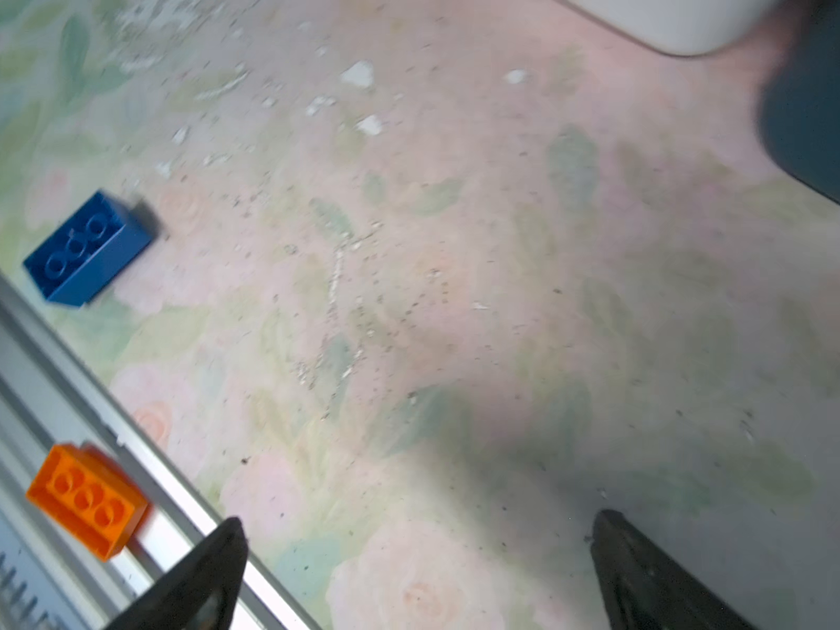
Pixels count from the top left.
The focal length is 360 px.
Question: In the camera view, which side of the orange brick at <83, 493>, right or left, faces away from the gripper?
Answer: Left

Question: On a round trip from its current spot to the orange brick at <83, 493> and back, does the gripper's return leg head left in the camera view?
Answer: No

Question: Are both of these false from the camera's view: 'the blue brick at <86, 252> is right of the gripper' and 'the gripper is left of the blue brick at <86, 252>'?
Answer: Yes

